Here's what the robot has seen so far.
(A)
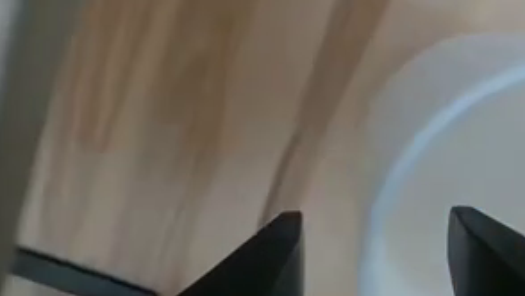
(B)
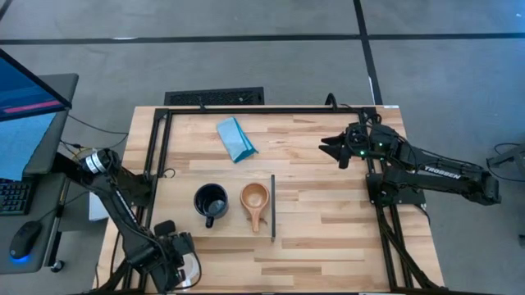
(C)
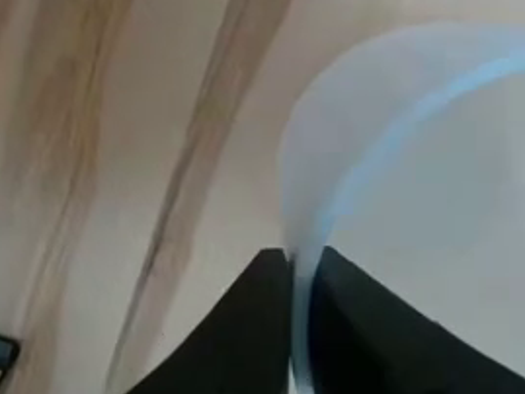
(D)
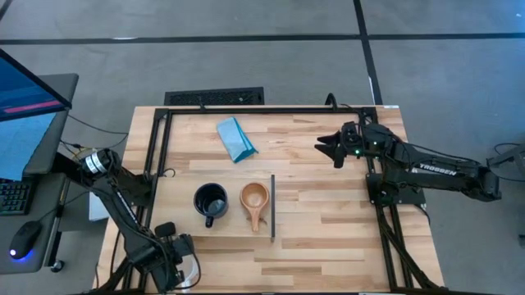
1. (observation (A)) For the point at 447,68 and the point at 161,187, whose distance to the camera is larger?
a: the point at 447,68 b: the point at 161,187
b
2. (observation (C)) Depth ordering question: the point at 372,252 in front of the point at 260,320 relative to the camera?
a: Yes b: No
b
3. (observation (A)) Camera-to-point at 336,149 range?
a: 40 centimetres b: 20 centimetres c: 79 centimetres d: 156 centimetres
b
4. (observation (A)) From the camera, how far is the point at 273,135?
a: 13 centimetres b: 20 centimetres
b
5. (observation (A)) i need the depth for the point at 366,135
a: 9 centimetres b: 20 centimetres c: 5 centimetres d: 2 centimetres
b
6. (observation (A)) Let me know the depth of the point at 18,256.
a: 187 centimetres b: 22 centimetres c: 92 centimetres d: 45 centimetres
b
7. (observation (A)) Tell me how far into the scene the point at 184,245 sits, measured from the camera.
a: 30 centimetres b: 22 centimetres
b
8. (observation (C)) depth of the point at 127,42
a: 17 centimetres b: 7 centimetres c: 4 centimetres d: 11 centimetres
a
